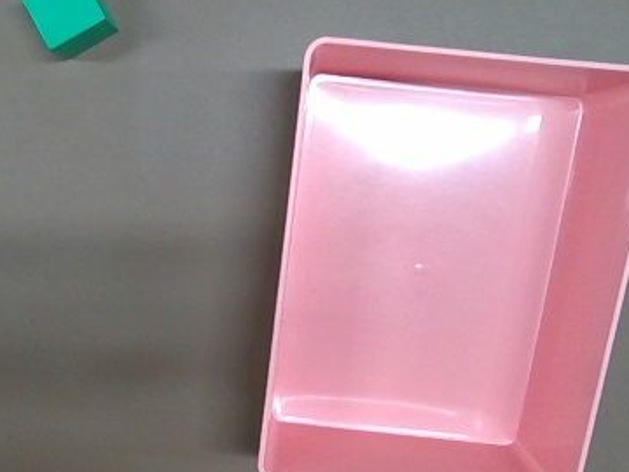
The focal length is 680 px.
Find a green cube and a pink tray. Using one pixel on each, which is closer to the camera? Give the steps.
Green cube: pixel (65, 6), depth ≈ 49.3 cm
Pink tray: pixel (472, 184), depth ≈ 55.3 cm
Comparison: 49.3 < 55.3
Closer: green cube
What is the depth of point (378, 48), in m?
0.455
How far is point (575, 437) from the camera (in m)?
0.516
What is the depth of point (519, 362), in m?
0.586
